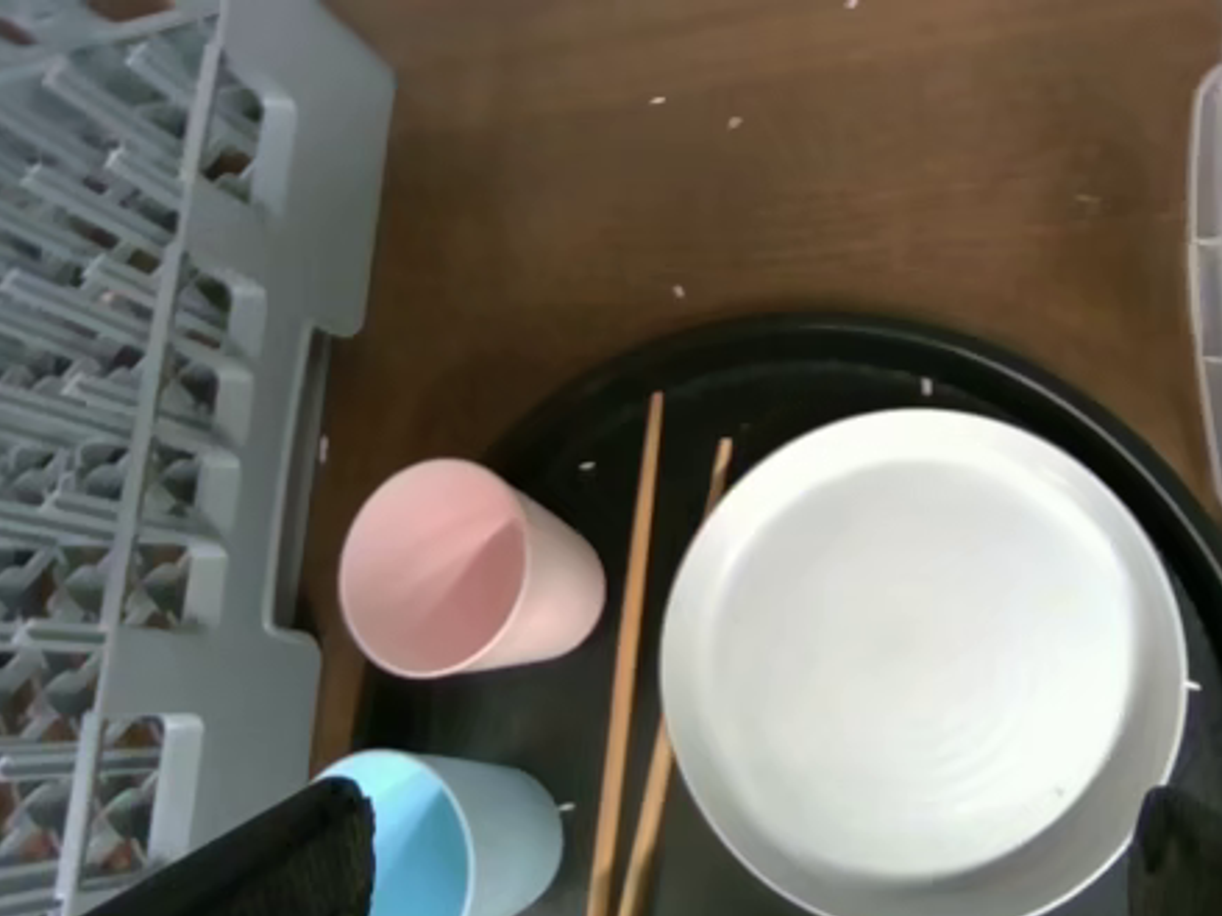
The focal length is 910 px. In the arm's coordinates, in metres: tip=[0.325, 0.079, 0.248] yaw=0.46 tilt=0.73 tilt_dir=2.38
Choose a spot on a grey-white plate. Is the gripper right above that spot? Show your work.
Grey-white plate: at (925, 655)
Going straight down, the gripper lands at: (952, 758)
Gap right in the image ≈ -0.008 m
Gap up in the image ≈ 0.038 m
Image right, in the arm's axes = (cos(yaw), sin(yaw)) = (cos(0.46), sin(0.46)) = (0.896, 0.444)
Image up, in the arm's axes = (-sin(yaw), cos(yaw)) = (-0.444, 0.896)
Move = gap right × image right + gap up × image up = -0.008 × (0.896, 0.444) + 0.038 × (-0.444, 0.896) = (-0.024, 0.030) m
Target = tip + move = (0.325, 0.079) + (-0.024, 0.030) = (0.301, 0.109) m
Distance to move = √((-0.024)² + 0.030²) = 0.038 m
Lined up (within 0.02 m)? 0.038 ≥ 0.02, so no
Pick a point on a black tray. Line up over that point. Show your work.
Black tray: at (764, 377)
Going straight down, the gripper lands at: (952, 758)
Gap right in the image ≈ -0.070 m
Gap up in the image ≈ 0.155 m
Image right, in the arm's axes = (cos(yaw), sin(yaw)) = (cos(0.46), sin(0.46)) = (0.896, 0.444)
Image up, in the arm's axes = (-sin(yaw), cos(yaw)) = (-0.444, 0.896)
Move = gap right × image right + gap up × image up = -0.070 × (0.896, 0.444) + 0.155 × (-0.444, 0.896) = (-0.132, 0.108) m
Target = tip + move = (0.325, 0.079) + (-0.132, 0.108) = (0.193, 0.187) m
Distance to move = √((-0.132)² + 0.108²) = 0.171 m
Lined up before moving (within 0.02 m)? 0.171 ≥ 0.02, so no
